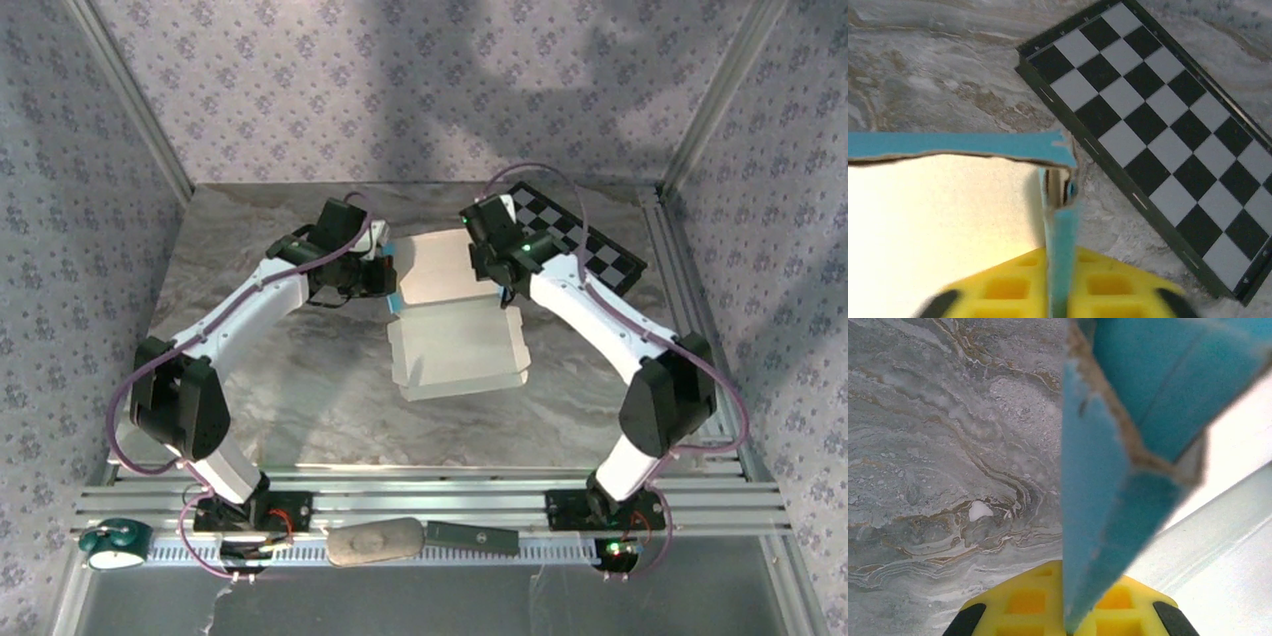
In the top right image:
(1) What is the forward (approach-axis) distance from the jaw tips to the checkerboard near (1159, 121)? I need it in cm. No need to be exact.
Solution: Approx. 23 cm.
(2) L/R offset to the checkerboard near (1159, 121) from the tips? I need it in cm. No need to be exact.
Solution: Maybe 12 cm to the right.
